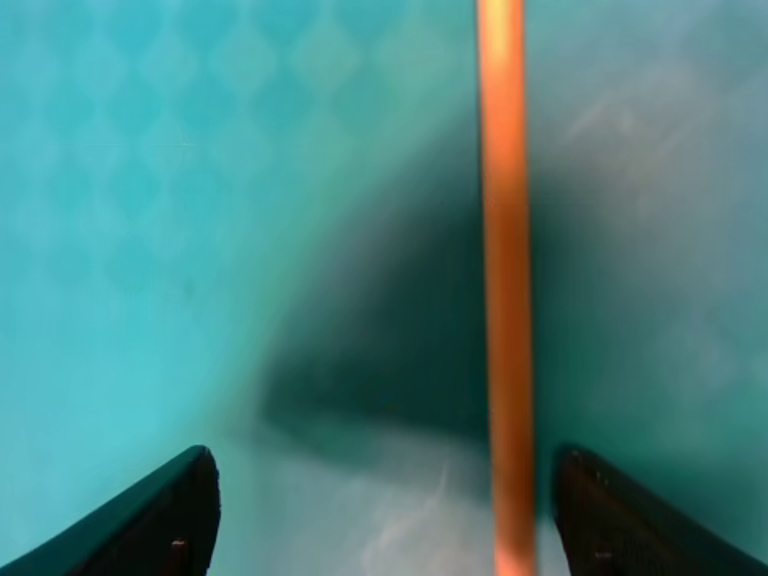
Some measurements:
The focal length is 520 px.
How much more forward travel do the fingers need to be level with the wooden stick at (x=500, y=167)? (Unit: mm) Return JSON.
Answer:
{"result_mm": 21}
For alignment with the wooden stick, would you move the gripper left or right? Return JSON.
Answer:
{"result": "right"}
